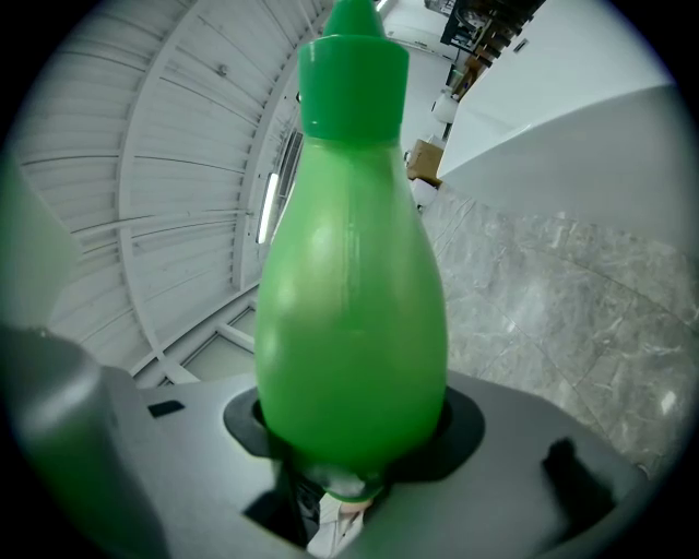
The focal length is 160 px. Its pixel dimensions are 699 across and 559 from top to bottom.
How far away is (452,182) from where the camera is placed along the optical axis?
3.086ft

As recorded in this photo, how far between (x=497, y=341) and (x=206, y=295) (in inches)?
140.26

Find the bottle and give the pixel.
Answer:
(350,283)

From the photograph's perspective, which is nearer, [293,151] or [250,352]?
[250,352]

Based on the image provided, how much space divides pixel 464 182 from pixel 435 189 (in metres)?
2.231

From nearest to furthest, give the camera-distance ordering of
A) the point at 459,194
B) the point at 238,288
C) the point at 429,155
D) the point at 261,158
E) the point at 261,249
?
the point at 459,194 → the point at 261,158 → the point at 429,155 → the point at 238,288 → the point at 261,249

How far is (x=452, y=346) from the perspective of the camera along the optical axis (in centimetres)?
112.7

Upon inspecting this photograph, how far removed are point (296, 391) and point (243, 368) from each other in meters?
2.744

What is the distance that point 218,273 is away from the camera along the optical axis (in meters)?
2.375

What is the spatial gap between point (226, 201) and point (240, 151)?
2.538 ft

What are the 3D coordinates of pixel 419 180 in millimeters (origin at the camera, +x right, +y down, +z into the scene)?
(1232, -1775, 2628)

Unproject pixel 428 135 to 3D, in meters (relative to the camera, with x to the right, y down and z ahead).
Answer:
(1.716, -3.194, 2.826)

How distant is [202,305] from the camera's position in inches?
84.23

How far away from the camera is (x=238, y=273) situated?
8.687 ft

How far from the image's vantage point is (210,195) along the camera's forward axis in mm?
1677

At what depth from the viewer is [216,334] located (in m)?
2.189

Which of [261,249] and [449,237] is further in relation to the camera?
[261,249]

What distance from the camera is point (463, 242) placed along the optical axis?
144.0cm
